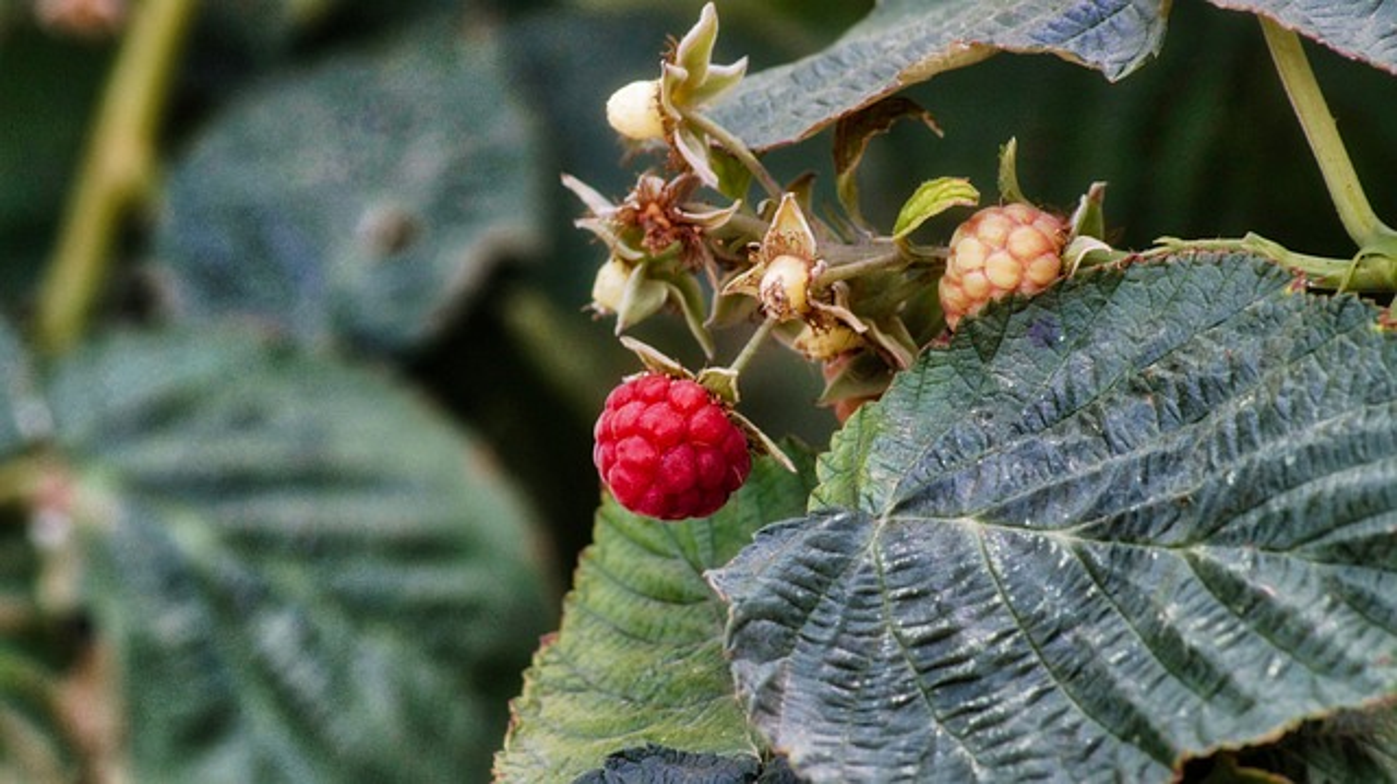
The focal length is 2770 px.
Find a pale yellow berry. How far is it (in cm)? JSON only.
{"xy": [1000, 258], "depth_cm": 31.1}
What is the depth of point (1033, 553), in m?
0.30
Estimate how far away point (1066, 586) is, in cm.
29.7
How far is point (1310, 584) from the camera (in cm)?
28.2
